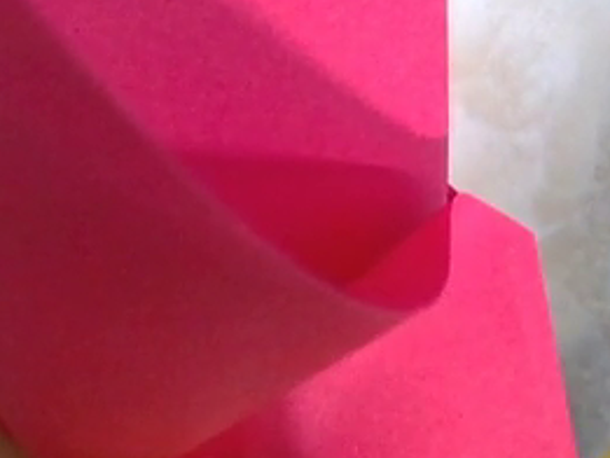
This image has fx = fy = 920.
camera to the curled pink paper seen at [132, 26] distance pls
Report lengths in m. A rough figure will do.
0.06 m
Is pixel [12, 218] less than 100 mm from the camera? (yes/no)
Yes
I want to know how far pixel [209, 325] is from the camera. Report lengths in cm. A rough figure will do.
8 cm
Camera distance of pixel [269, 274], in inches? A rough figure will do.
3 in
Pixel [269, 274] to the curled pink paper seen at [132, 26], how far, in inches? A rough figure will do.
1 in
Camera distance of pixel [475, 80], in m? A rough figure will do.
0.11 m
